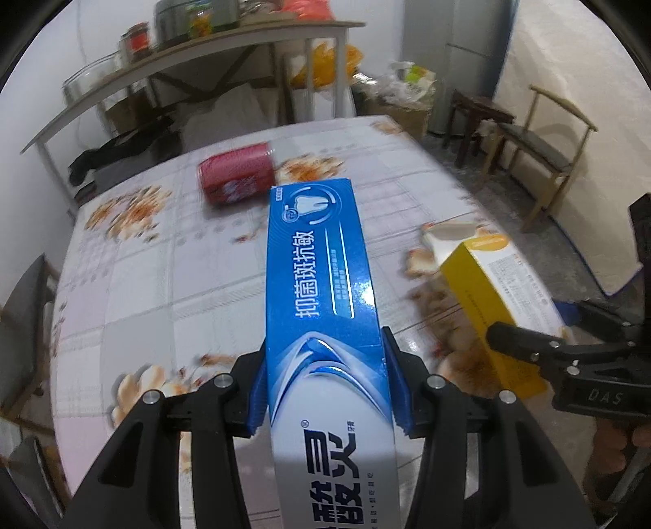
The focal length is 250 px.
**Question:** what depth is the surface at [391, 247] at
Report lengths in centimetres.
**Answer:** 24.0

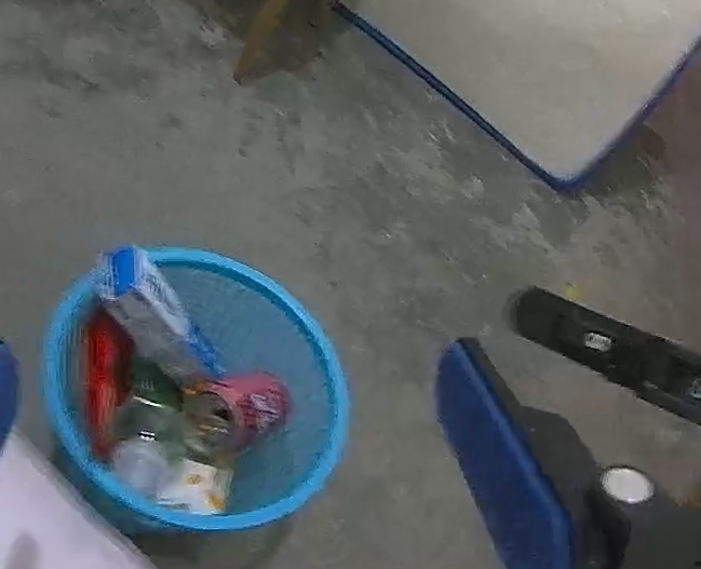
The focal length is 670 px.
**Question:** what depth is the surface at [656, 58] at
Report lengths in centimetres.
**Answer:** 111.1

